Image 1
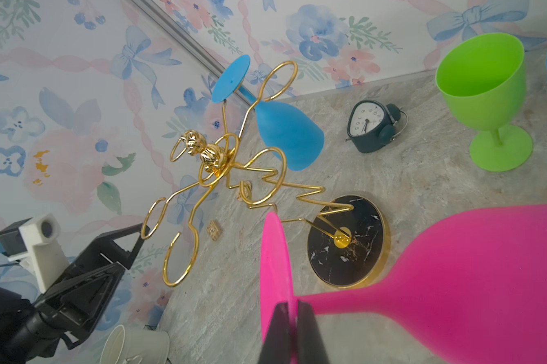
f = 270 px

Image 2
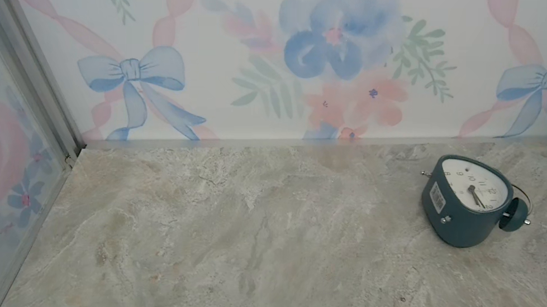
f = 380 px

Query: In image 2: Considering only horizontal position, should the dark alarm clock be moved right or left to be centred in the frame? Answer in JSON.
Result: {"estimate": "left"}
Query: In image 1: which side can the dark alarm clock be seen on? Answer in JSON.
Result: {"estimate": "right"}
